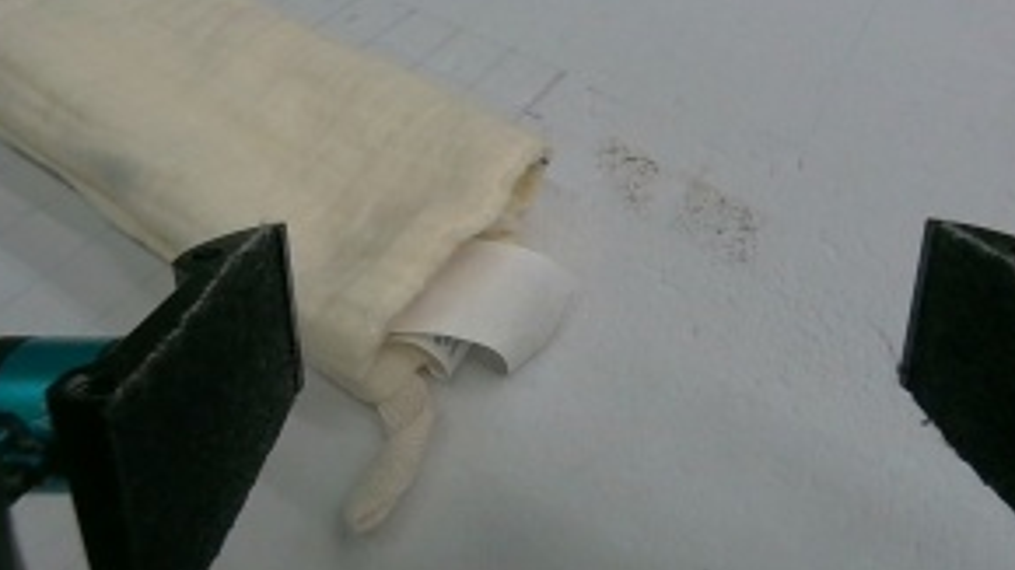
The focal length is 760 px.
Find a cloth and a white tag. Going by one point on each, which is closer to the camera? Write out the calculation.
Cloth: at (218, 124), depth ≈ 18.3 cm
White tag: at (488, 309), depth ≈ 16.1 cm
Comparison: 16.1 < 18.3
Answer: white tag
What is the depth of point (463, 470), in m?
0.149
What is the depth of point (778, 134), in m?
0.227
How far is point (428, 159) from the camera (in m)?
0.178
